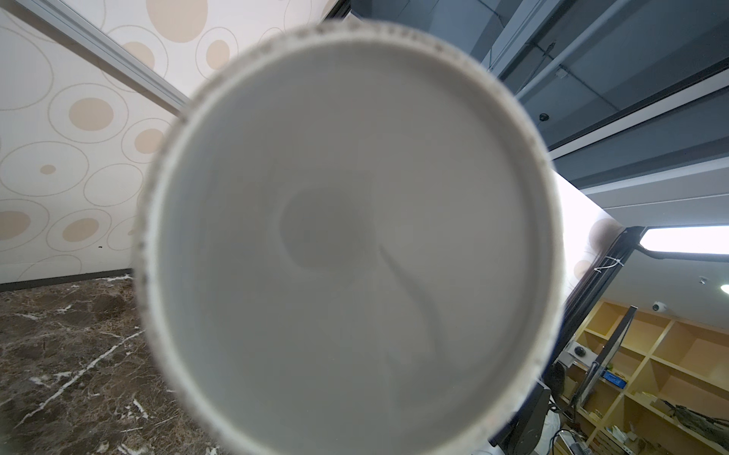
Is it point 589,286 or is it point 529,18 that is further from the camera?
point 529,18

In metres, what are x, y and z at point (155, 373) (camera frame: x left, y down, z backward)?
(0.402, 0.267, -0.497)

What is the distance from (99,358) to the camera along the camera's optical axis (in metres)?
0.45

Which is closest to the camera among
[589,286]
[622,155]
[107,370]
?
[107,370]

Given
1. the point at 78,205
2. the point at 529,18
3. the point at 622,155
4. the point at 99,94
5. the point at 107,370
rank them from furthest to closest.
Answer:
1. the point at 622,155
2. the point at 529,18
3. the point at 78,205
4. the point at 107,370
5. the point at 99,94

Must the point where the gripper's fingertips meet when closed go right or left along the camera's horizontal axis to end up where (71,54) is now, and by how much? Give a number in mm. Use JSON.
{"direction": "left", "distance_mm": 409}

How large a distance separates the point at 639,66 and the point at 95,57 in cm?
334.4

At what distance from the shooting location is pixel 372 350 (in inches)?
2.92

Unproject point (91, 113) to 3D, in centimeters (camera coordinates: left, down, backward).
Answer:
(44.8, -17.7, -42.2)

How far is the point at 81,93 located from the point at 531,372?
62.6cm

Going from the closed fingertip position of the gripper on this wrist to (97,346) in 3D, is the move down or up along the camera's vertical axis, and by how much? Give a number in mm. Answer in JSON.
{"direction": "down", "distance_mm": 153}

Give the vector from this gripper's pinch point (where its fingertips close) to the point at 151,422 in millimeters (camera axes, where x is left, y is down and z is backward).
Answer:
(350, 254, -331)

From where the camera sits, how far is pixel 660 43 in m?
1.91

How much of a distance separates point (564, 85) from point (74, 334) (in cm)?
370.8

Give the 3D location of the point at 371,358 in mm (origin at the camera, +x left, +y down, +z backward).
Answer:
(-3, 35, -73)

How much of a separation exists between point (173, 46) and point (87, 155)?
0.784 ft

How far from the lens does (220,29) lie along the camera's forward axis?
0.51 meters

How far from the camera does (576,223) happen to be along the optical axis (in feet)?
2.38

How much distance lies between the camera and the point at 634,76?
7.133 ft

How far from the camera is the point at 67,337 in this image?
44.4 centimetres

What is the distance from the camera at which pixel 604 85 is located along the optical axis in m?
2.38

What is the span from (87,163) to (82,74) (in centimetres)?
15.6

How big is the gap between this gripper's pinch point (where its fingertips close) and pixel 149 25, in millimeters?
585

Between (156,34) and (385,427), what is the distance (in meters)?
0.61

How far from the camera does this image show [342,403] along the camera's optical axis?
0.07 metres

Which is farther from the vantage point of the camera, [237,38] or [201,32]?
[237,38]
